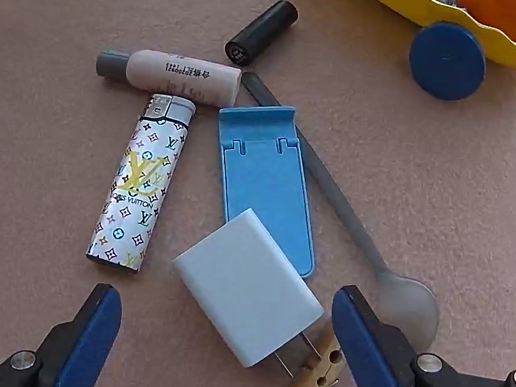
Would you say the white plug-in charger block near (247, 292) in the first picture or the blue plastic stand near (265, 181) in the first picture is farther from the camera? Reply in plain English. Probably the blue plastic stand.
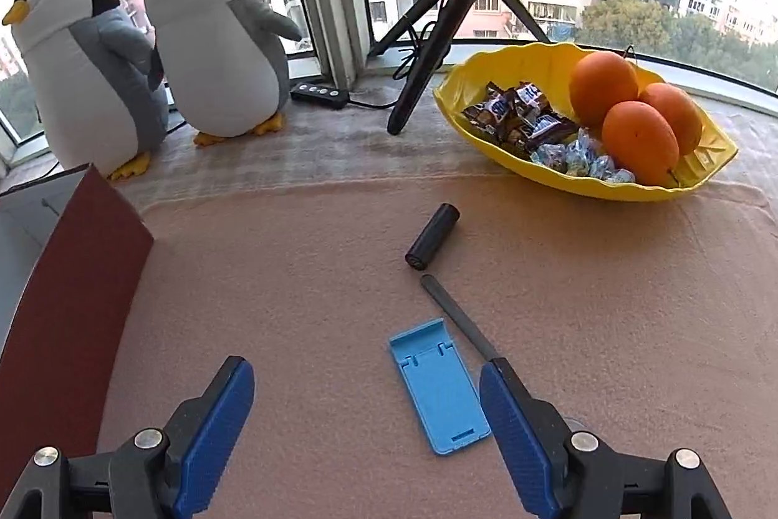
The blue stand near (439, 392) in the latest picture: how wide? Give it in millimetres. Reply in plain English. About 37 mm, judging by the image.
